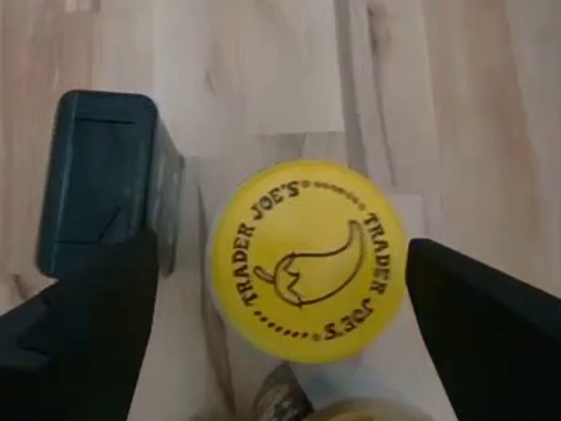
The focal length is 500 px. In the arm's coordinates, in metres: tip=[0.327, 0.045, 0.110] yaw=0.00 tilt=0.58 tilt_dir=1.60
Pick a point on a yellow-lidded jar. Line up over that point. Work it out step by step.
Yellow-lidded jar: pixel (309, 257)
Where the gripper would land: (284, 258)
Offset right in the picture ~ 0.006 m
Offset up in the picture ~ 0.000 m
Picture right, in the arm's axes = (cos(yaw), sin(yaw)) = (cos(0.00), sin(0.00)) = (1.000, 0.000)
Picture up, in the arm's axes = (-sin(yaw), cos(yaw)) = (0.000, 1.000)
Move = offset right * picture right + offset up * picture up = 0.006 * (1.000, 0.000) + 0.000 * (0.000, 1.000) = (0.006, 0.000) m
Goal = tip + move = (0.327, 0.045) + (0.006, 0.000) = (0.333, 0.045) m
Distance to move = sqrt(0.006**2 + 0.000**2) = 0.006 m
Lined up already (within 0.02 m)? 0.006 < 0.02, so yes
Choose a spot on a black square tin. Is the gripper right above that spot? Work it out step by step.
Black square tin: pixel (103, 176)
Where the gripper would land: (284, 258)
Offset right in the picture ~ -0.052 m
Offset up in the picture ~ 0.025 m
Picture right, in the arm's axes = (cos(yaw), sin(yaw)) = (cos(0.00), sin(0.00)) = (1.000, 0.000)
Picture up, in the arm's axes = (-sin(yaw), cos(yaw)) = (0.000, 1.000)
Move = offset right * picture right + offset up * picture up = -0.052 * (1.000, 0.000) + 0.025 * (0.000, 1.000) = (-0.052, 0.025) m
Goal = tip + move = (0.327, 0.045) + (-0.052, 0.025) = (0.275, 0.070) m
Distance to move = sqrt((-0.052)**2 + 0.025**2) = 0.058 m
Lined up (within 0.02 m)? 0.058 >= 0.02, so no
